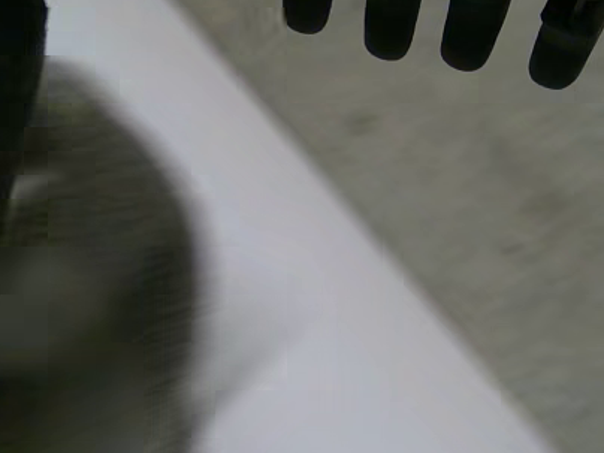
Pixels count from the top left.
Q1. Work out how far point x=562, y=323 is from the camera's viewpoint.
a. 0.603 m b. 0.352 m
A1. a

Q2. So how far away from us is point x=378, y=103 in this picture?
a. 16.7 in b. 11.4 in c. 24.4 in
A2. c

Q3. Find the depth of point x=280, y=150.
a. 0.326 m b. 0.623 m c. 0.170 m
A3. b

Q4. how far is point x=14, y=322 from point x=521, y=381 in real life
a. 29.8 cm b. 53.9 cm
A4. b

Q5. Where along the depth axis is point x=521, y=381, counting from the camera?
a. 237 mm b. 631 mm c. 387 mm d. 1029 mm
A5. b

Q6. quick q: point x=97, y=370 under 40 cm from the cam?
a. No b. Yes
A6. b

